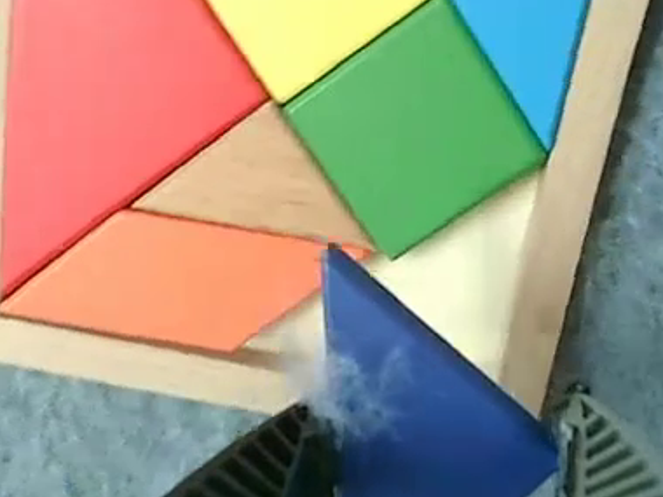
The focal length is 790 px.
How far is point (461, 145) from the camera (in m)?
0.136
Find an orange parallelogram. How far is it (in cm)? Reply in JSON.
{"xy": [173, 279], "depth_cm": 15.1}
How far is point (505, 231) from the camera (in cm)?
14.8
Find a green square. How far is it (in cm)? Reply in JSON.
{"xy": [414, 117], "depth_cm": 13.6}
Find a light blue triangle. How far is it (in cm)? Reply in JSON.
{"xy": [538, 6], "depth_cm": 12.9}
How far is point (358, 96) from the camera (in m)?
0.135
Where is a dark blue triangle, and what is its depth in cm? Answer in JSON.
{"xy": [414, 478], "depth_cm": 11.8}
